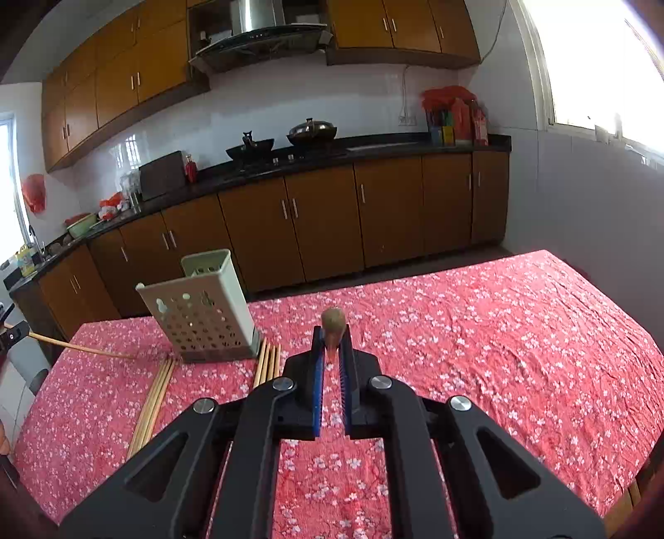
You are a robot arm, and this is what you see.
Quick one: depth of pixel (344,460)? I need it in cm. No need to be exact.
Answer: approximately 19cm
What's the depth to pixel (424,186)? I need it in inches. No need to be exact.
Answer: approximately 55in
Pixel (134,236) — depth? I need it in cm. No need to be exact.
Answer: approximately 124cm
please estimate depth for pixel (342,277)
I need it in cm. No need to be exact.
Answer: approximately 165cm
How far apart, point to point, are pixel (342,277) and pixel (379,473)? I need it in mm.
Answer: approximately 1477mm
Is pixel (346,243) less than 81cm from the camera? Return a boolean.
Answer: false
